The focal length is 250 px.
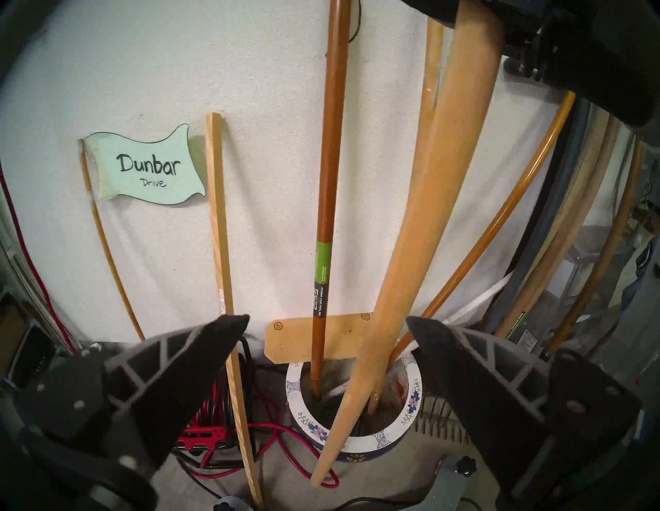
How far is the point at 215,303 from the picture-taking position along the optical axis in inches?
27.09

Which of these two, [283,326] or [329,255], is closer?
[329,255]

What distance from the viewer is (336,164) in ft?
1.326

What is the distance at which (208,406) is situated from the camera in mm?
616

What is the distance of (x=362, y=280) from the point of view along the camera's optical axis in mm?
705

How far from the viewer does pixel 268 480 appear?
2.211 ft

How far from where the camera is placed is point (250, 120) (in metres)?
0.417

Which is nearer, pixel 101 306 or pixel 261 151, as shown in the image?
pixel 261 151

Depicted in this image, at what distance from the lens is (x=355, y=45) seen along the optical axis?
36.4 centimetres

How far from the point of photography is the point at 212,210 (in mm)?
418

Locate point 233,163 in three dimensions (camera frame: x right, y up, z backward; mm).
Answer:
(-181, 177, -459)

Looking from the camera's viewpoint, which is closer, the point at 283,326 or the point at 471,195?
the point at 471,195

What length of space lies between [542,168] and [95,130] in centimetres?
95.8

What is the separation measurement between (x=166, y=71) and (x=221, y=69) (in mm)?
96

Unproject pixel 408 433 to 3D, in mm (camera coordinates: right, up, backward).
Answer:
(277, -618, -799)

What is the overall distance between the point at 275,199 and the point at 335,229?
6.04 inches

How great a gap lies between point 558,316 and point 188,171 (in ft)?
3.478

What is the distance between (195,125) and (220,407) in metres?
0.678

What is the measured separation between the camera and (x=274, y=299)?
71.2cm

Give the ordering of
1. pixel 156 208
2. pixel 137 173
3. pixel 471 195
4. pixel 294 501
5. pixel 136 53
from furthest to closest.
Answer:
pixel 294 501 > pixel 471 195 > pixel 156 208 > pixel 137 173 > pixel 136 53

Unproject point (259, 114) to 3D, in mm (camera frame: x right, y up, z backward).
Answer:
(-121, 248, -413)

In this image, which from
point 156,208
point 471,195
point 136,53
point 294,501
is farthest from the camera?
point 294,501

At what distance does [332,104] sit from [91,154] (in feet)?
1.545
